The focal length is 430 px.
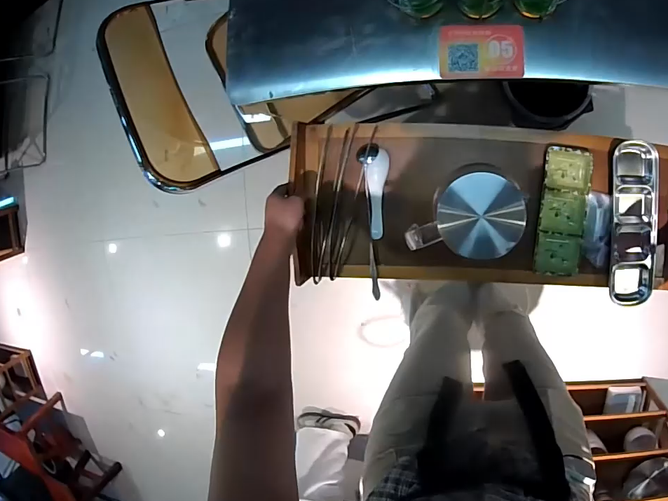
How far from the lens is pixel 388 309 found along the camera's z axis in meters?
1.418

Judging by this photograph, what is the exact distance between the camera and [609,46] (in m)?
0.484

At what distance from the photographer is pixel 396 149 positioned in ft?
2.123

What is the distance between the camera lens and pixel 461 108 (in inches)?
48.22

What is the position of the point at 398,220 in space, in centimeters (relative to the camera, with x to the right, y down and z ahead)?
(10.1, -4.7, 67.1)

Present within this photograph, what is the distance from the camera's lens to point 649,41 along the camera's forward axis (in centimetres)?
46.2

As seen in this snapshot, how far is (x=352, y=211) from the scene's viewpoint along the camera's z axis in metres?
0.693

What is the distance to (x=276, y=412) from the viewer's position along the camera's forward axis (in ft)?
1.237

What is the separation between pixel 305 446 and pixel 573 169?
126.2cm

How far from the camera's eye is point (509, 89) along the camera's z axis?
949 millimetres

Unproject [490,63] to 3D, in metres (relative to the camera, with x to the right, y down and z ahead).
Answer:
(0.205, -0.272, 0.543)

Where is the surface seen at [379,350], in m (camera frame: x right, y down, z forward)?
(0.157, 0.357, 1.500)

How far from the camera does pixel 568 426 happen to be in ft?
1.640

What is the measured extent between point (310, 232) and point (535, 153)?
372 millimetres
